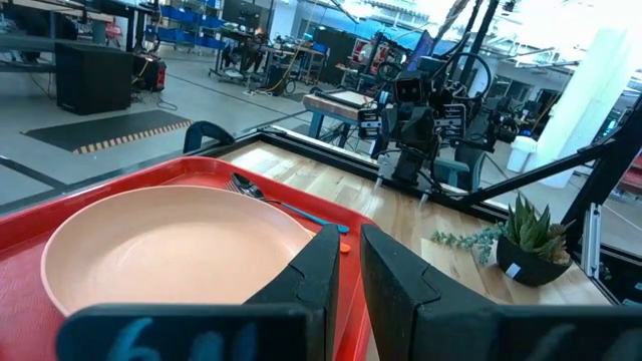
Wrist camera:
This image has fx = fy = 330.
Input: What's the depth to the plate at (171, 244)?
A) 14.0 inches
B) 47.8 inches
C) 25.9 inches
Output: A
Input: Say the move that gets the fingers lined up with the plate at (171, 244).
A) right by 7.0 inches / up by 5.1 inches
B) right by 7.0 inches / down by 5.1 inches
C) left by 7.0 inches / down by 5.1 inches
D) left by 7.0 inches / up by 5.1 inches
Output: C
